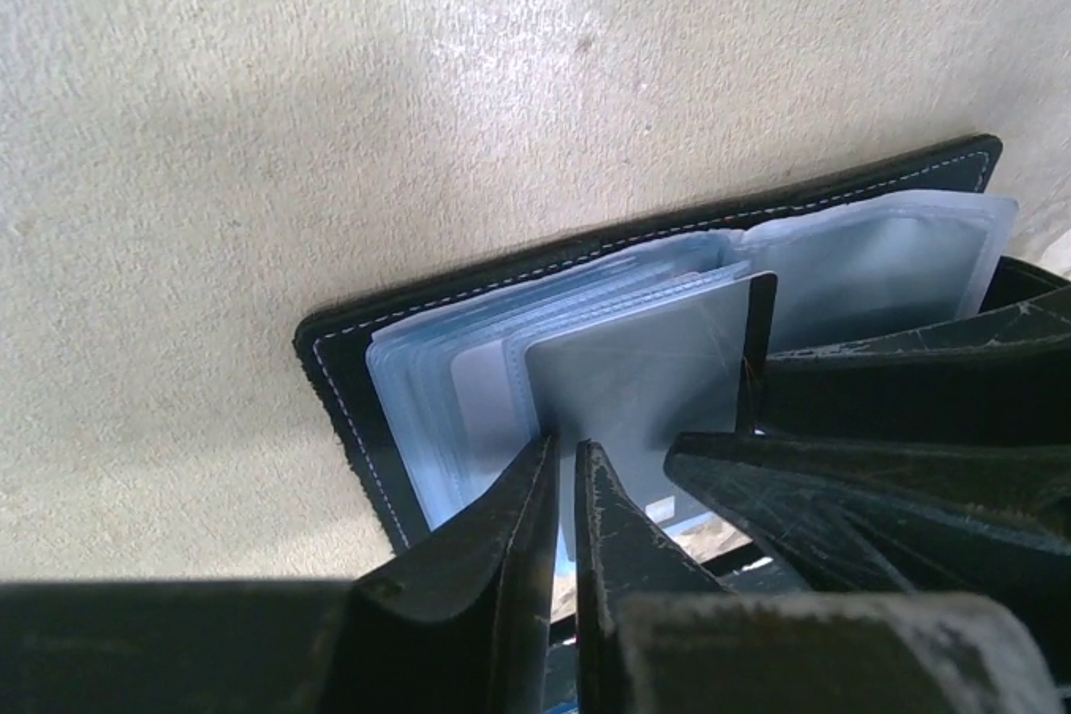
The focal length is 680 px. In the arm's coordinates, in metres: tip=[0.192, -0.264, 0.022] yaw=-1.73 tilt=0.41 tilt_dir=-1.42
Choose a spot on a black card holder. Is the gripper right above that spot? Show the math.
Black card holder: at (953, 167)
Going straight down, the gripper lands at: (539, 398)
Gap right in the picture: about 0.099 m
Gap up in the picture: about 0.045 m
Picture right, in the arm's axes = (cos(yaw), sin(yaw)) = (cos(-1.73), sin(-1.73)) = (-0.159, -0.987)
Picture up, in the arm's axes = (-sin(yaw), cos(yaw)) = (0.987, -0.159)
Move = gap right * picture right + gap up * picture up = 0.099 * (-0.159, -0.987) + 0.045 * (0.987, -0.159) = (0.029, -0.105) m
Goal = tip + move = (0.192, -0.264) + (0.029, -0.105) = (0.221, -0.369) m
Distance to move = sqrt(0.029^2 + (-0.105)^2) = 0.109 m
Lined up (within 0.02 m)? 0.109 >= 0.02, so no
